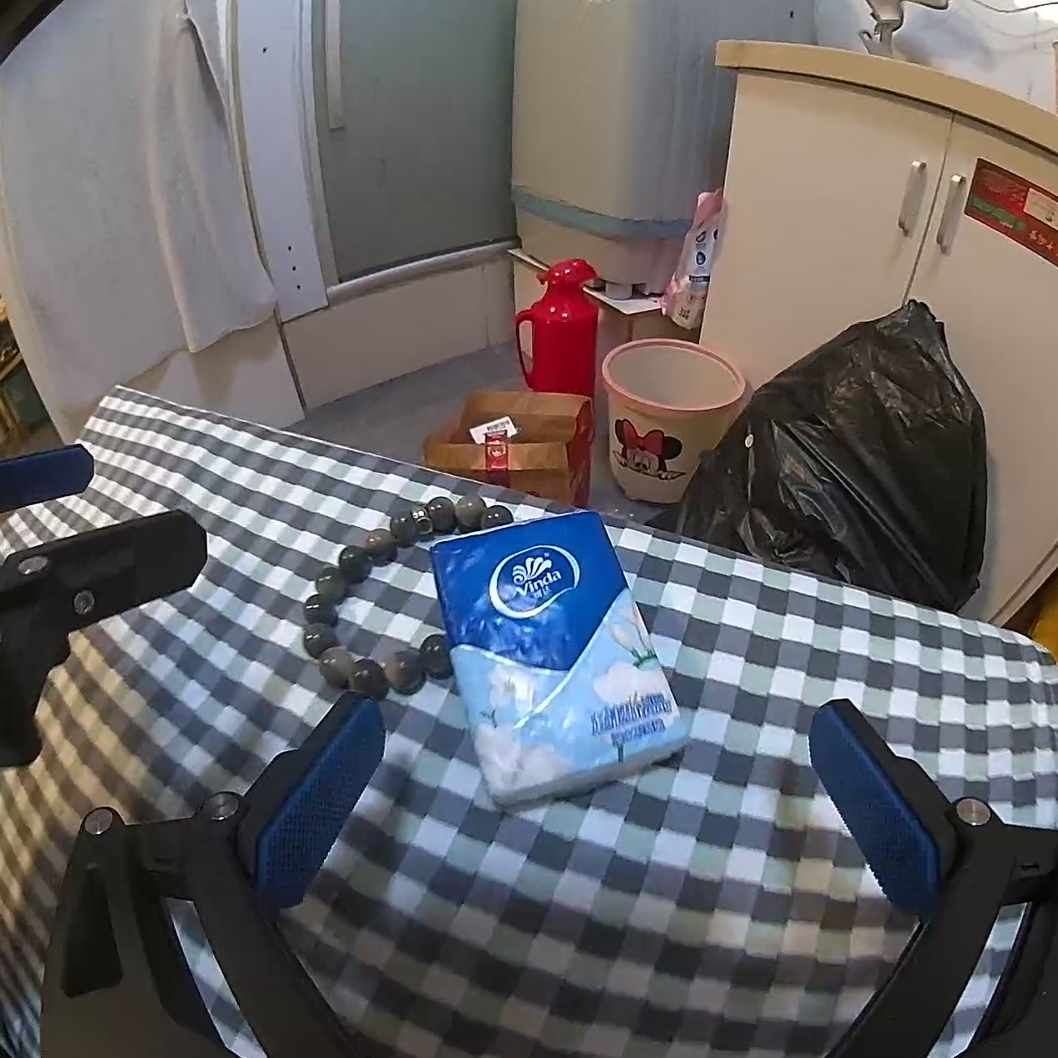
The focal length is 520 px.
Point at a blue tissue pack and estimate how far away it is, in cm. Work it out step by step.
Location: (559, 676)
Edges: (457, 681), (645, 627)
Span in the image = √((645 - 457)² + (681 - 627)²) = 196 px
Physical span ≈ 5.0 cm
Depth = focal length × physical span / span in the image = 520 × 5.0 / 196 = 13.3 cm
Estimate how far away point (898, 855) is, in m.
0.07
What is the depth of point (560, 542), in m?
0.14
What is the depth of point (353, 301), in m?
0.98
